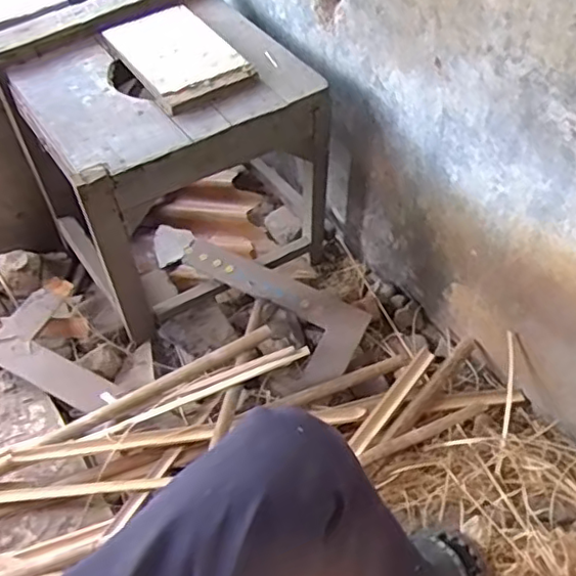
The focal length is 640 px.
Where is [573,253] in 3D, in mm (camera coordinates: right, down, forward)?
(368, -45, 815)

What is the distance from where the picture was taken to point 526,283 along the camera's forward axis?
93.1 centimetres

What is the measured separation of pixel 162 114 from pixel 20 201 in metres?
0.496

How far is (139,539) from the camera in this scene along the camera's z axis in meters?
0.488

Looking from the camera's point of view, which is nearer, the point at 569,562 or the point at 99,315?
the point at 569,562

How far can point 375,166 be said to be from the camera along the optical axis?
1.090 m

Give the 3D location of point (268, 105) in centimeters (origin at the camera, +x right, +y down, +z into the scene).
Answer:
(-2.9, -27.5, 95.4)

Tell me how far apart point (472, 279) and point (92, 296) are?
2.395 feet

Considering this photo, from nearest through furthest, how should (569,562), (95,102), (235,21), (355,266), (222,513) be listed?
(222,513), (569,562), (95,102), (235,21), (355,266)

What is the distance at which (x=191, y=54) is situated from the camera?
1005 mm

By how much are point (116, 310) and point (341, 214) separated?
478 mm

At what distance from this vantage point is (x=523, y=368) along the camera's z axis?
1039 millimetres

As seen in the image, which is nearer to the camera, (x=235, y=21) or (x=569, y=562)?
(x=569, y=562)

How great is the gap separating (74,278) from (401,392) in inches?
27.20

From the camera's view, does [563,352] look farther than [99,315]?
No

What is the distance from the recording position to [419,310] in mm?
1168

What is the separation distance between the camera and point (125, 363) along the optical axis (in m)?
1.160

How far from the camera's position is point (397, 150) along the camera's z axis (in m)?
1.019

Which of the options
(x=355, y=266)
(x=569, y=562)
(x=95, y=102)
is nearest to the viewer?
(x=569, y=562)

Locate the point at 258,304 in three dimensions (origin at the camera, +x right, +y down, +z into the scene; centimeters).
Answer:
(-5.2, 2.8, 113.1)

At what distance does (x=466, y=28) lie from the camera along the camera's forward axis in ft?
2.561

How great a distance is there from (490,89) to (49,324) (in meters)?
0.846

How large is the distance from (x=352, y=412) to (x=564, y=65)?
1.953ft
